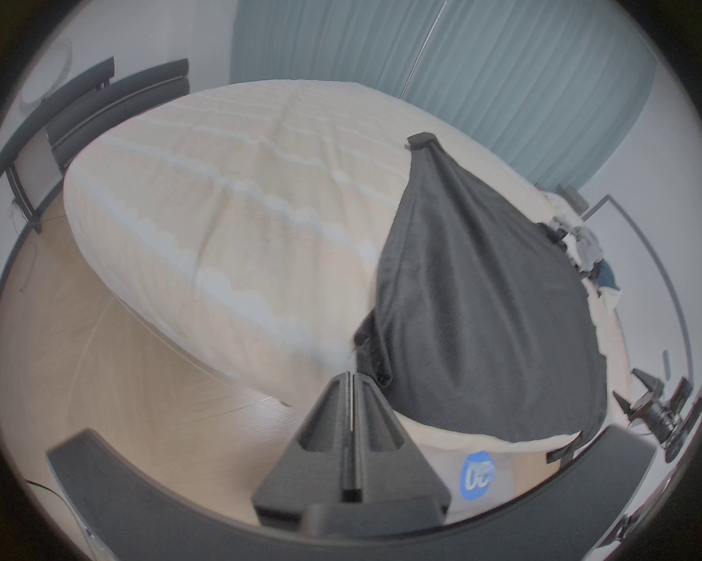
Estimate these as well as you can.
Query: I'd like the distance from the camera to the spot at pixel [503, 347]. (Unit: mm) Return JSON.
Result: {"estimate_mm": 126}
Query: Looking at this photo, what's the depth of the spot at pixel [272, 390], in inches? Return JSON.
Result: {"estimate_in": 4.0}
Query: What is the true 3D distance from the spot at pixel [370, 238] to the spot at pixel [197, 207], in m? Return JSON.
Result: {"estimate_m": 0.134}
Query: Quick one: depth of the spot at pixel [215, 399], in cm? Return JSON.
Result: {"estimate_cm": 35.4}
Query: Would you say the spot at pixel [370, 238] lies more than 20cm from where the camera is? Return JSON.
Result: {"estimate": false}
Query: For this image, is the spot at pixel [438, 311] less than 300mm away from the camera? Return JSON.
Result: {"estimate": true}
